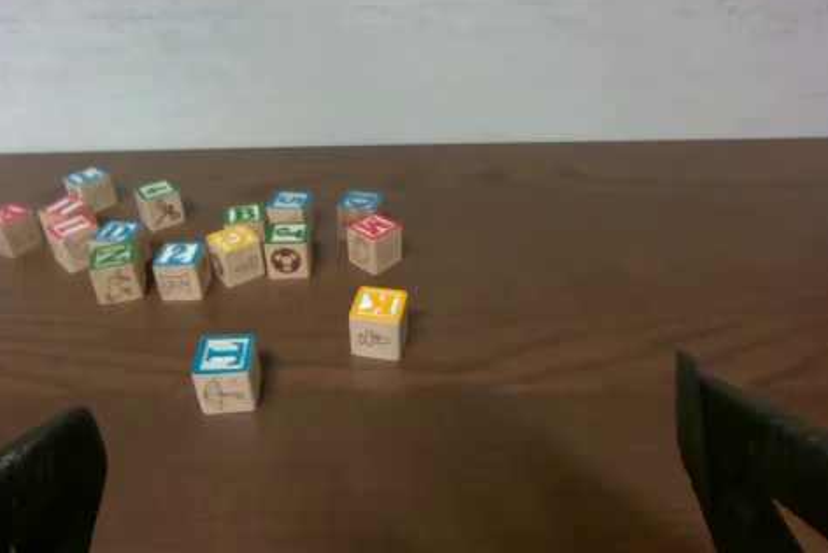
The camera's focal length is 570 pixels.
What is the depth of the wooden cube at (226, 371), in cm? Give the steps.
True size ~ 4.0 cm
Edges: (226, 336), (226, 411)
Size in pixels = 411 - 336 = 75 px
Depth = focal length * true size / size in pixels = 570 * 4.0 / 75 = 30.4 cm
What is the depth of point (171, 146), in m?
0.62
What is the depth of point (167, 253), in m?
0.39
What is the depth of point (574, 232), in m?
0.45
